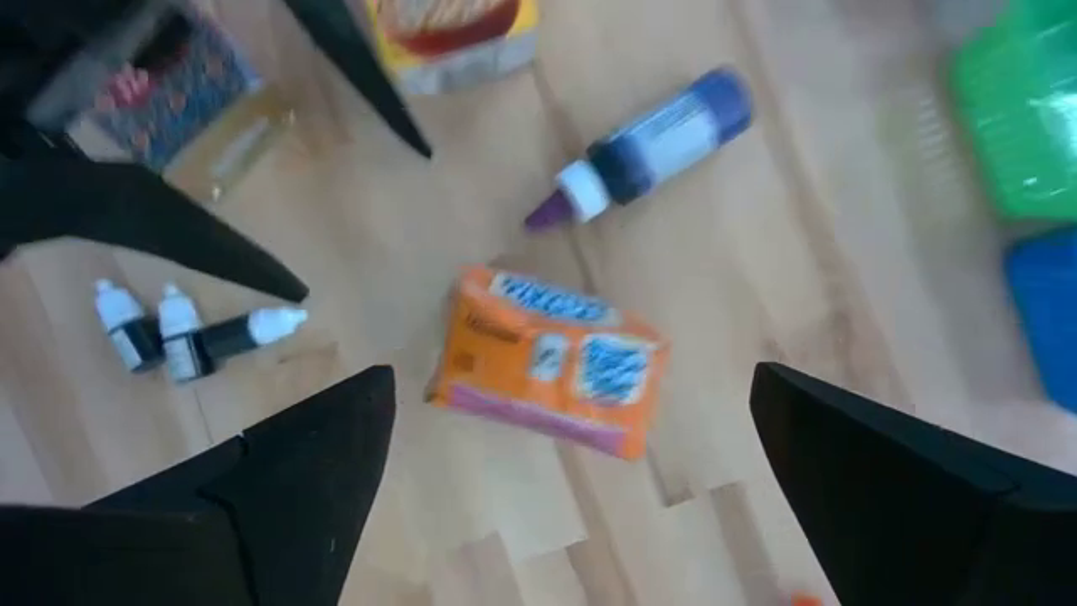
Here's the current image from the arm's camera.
Benchmarked against the orange box located at 551,369, is the purple bottle located at 648,152 farther or closer from the viewer's standpoint? Farther.
Would the gripper, opening to 0.07 meters, be wide enough for the purple bottle located at 648,152? Yes.
On screen, must the orange box located at 551,369 move down or up to reach the purple bottle located at 648,152? Up.
